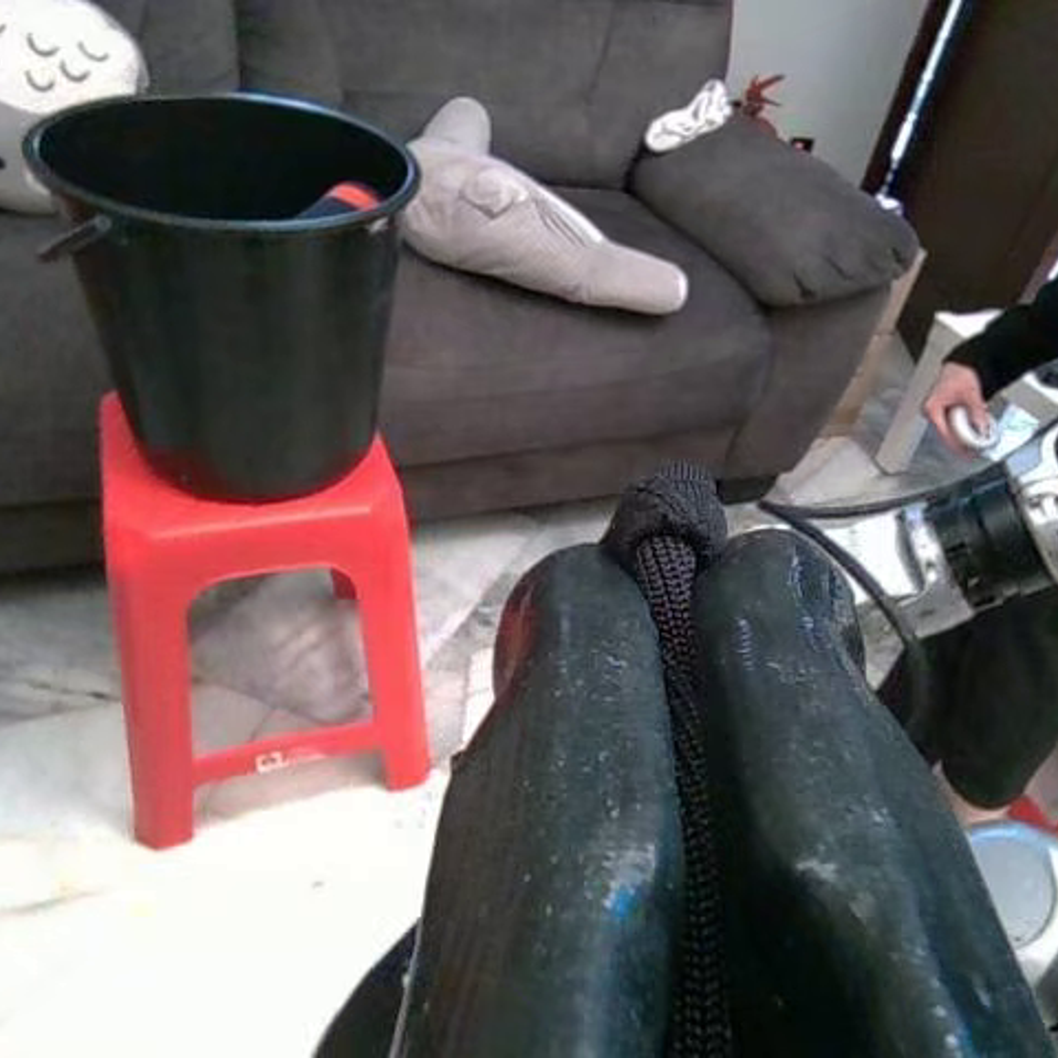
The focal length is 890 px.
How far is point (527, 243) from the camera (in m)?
1.064
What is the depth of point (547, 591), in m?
0.080
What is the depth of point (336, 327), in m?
0.716
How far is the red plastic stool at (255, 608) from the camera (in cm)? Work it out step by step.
Actual size ≈ 27.1 cm
Edges: (115, 624), (410, 592)
Size in the image = √((410 − 115)² + (624 − 592)²) = 297 px
Depth = focal length × actual size / size in the image = 890 × 27.1 / 297 = 81.2 cm
